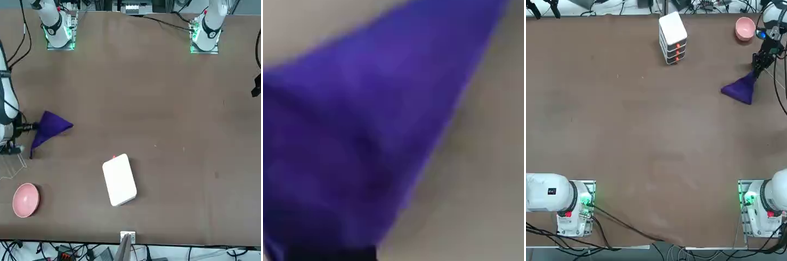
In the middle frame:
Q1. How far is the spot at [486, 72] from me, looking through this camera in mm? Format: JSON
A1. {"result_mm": 215}

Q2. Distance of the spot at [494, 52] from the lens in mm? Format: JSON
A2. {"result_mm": 209}

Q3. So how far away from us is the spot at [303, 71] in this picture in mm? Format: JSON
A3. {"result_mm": 230}

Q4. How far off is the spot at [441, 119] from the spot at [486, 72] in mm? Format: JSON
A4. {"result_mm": 36}

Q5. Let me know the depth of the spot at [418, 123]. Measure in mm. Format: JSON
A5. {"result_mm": 240}

